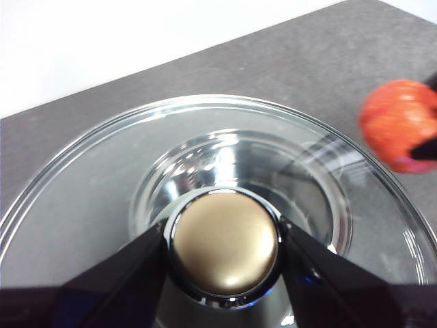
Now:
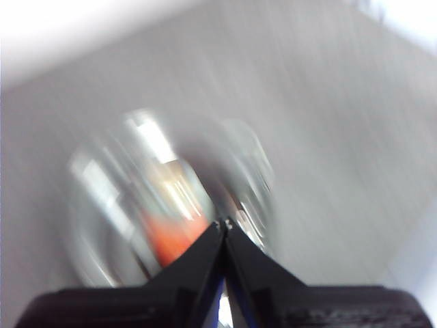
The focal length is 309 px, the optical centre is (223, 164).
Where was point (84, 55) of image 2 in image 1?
[160, 68]
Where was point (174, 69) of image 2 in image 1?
[244, 80]
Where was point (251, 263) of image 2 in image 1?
on the gripper
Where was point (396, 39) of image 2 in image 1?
out of view
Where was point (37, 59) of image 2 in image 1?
[119, 70]
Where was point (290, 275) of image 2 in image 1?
on the gripper
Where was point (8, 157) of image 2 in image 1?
hidden
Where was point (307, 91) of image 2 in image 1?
hidden
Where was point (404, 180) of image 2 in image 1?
out of view
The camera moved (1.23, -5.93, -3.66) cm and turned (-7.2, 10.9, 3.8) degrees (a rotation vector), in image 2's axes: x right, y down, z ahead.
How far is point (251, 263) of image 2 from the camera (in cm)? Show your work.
Match in image 1: it moves with the camera, so can't triangulate
Depth by eye ≈ 9.0 cm
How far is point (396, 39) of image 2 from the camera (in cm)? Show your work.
Match in image 1: out of view, so can't triangulate
Depth by eye ≈ 84.6 cm
